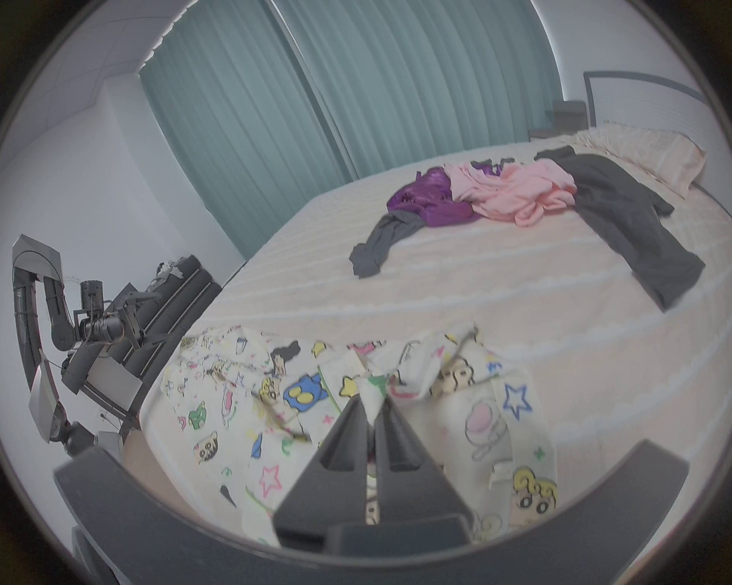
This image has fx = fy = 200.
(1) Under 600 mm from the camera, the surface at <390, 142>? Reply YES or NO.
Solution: NO
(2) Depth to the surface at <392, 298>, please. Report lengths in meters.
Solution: 0.264 m, roughly.
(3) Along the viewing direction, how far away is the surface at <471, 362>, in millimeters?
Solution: About 136 mm.
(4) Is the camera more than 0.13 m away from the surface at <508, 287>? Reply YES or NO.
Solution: YES
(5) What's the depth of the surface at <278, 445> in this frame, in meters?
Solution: About 0.129 m from the camera.
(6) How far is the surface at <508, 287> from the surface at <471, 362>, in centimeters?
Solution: 12.5 cm
